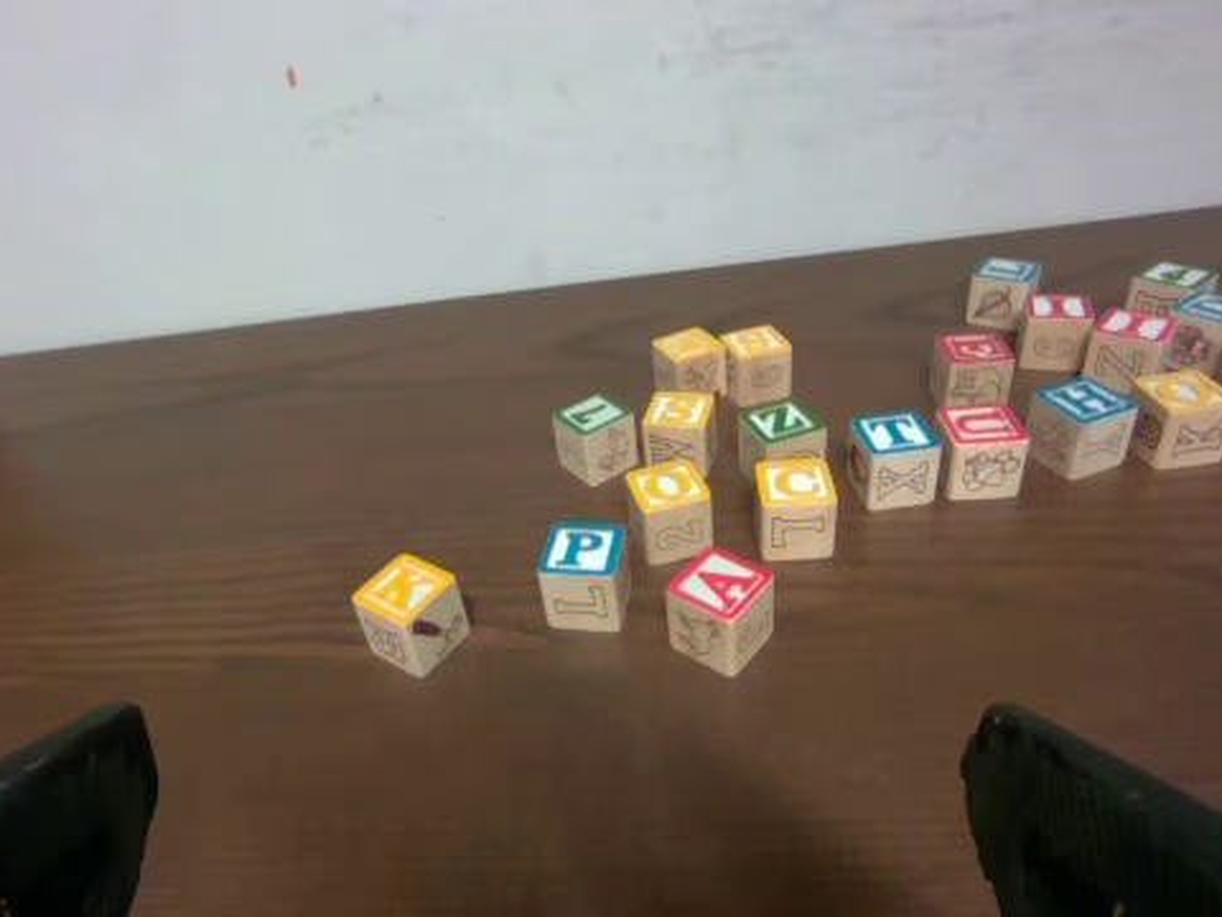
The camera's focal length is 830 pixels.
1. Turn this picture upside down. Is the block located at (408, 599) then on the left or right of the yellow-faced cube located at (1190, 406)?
right
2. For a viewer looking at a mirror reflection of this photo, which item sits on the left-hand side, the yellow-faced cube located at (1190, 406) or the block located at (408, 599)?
the yellow-faced cube
